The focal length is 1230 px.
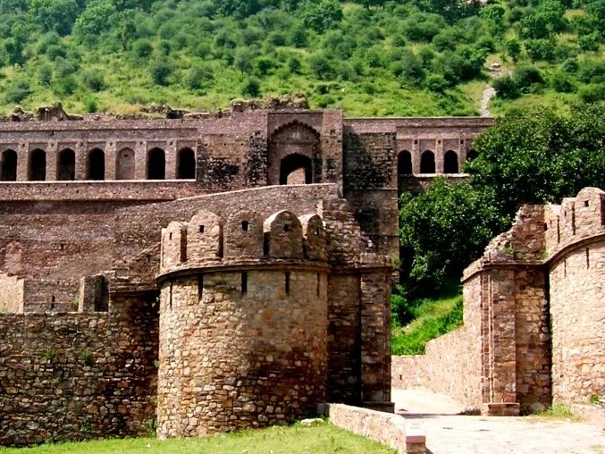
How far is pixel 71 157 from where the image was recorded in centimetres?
6021

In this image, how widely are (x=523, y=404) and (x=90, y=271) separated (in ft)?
91.6

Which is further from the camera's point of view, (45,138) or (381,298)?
(45,138)

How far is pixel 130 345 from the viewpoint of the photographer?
23.1m

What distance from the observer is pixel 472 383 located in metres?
25.3

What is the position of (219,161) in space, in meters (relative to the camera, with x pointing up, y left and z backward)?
(2.73, 3.45, -50.97)

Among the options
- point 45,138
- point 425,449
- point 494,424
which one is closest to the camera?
point 425,449

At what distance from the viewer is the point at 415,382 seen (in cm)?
3430

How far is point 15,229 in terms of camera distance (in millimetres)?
50069

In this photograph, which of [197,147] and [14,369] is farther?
[197,147]

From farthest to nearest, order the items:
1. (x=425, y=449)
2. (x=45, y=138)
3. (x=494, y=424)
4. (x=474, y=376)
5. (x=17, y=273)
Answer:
(x=45, y=138) > (x=17, y=273) > (x=474, y=376) > (x=494, y=424) > (x=425, y=449)

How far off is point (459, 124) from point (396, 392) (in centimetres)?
3109

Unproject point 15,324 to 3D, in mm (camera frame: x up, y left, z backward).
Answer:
(-1861, 5425, -23036)

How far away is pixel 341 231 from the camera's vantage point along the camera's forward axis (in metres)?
22.6

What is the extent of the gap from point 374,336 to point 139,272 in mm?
4617

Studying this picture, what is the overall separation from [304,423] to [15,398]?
19.4ft

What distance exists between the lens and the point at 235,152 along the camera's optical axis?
51.2 metres

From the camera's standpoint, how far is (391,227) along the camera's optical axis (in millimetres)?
50292

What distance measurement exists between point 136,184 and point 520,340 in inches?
1183

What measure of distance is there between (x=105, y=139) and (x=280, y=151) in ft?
37.0

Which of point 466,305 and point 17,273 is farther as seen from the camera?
point 17,273

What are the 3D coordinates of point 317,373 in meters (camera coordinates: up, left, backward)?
(-2.48, -0.25, -21.14)

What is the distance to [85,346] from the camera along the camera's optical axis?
75.6 ft
